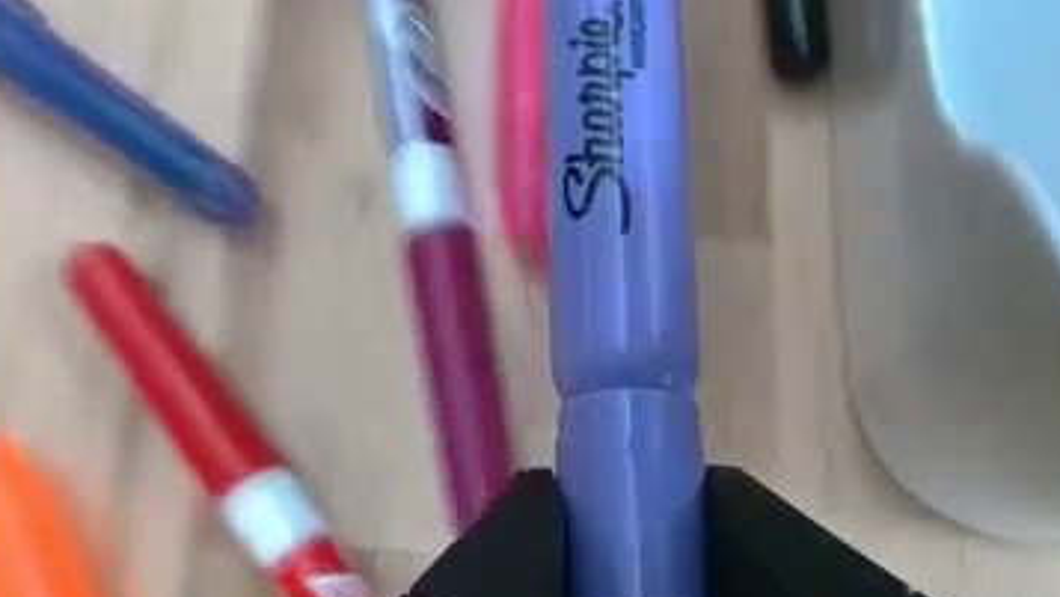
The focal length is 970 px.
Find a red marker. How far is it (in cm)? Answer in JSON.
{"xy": [274, 521], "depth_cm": 13.2}
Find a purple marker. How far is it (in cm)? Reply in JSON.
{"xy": [630, 461], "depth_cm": 9.6}
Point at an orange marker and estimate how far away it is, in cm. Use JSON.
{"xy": [25, 547], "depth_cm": 13.4}
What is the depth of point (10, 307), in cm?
15.5
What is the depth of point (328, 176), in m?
0.158
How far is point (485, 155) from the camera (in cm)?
15.8
